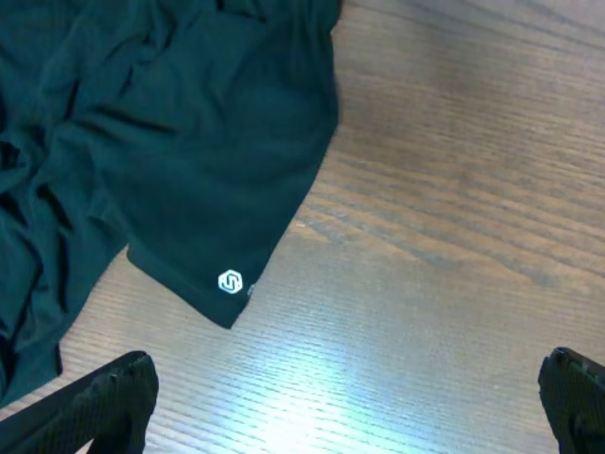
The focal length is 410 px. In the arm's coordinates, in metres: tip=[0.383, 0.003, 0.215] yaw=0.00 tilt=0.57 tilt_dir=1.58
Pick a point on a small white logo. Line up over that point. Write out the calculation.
Small white logo: pixel (230, 279)
Going straight down, the gripper lands at: (350, 304)
Error right in the image ~ -0.093 m
Error up in the image ~ 0.019 m
Image right, in the arm's axes = (cos(yaw), sin(yaw)) = (cos(0.00), sin(0.00)) = (1.000, 0.000)
Image up, in the arm's axes = (-sin(yaw), cos(yaw)) = (0.000, 1.000)
Move = error right * image right + error up * image up = -0.093 * (1.000, 0.000) + 0.019 * (0.000, 1.000) = (-0.093, 0.019) m
New position = tip + move = (0.383, 0.003) + (-0.093, 0.019) = (0.290, 0.022) m
Length of the move = sqrt((-0.093)**2 + 0.019**2) = 0.095 m
Already lined up (within 0.02 m)? 0.095 >= 0.02, so no
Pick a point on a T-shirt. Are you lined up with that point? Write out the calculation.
T-shirt: pixel (140, 111)
Going straight down, the gripper lands at: (350, 304)
Error right in the image ~ -0.169 m
Error up in the image ~ 0.151 m
Image right, in the arm's axes = (cos(yaw), sin(yaw)) = (cos(0.00), sin(0.00)) = (1.000, 0.000)
Image up, in the arm's axes = (-sin(yaw), cos(yaw)) = (0.000, 1.000)
Move = error right * image right + error up * image up = -0.169 * (1.000, 0.000) + 0.151 * (0.000, 1.000) = (-0.169, 0.151) m
New position = tip + move = (0.383, 0.003) + (-0.169, 0.151) = (0.214, 0.154) m
Length of the move = sqrt((-0.169)**2 + 0.151**2) = 0.227 m
Lined up (within 0.02 m)? 0.227 >= 0.02, so no
